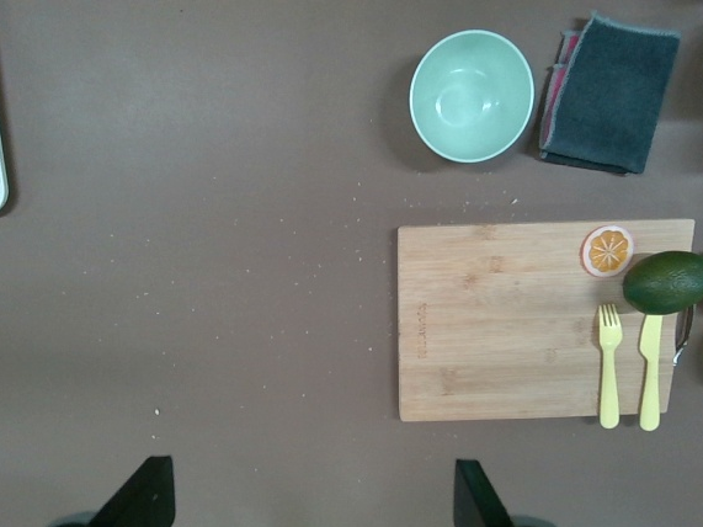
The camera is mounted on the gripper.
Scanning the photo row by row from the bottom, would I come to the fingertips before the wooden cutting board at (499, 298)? Yes
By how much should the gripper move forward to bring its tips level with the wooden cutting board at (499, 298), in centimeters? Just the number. 38.6
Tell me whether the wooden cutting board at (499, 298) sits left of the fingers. No
